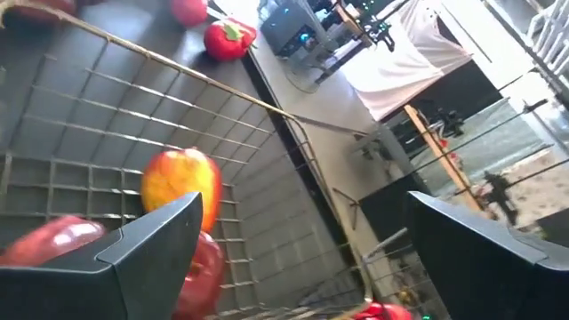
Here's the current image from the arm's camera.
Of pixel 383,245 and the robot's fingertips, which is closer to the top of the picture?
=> The robot's fingertips are closer to the top edge than pixel 383,245.
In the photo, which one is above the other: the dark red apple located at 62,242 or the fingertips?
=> In the photo, the fingertips are above the dark red apple located at 62,242.
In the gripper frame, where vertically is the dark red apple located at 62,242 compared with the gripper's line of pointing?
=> Shift 2.3 inches down to line up.
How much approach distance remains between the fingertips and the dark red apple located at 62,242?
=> 2.3 inches in the pointing direction.
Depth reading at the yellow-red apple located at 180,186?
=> It's about 10.2 inches away.
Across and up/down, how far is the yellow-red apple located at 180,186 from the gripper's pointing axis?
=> It's 4.1 inches to the left and 2.2 inches down.
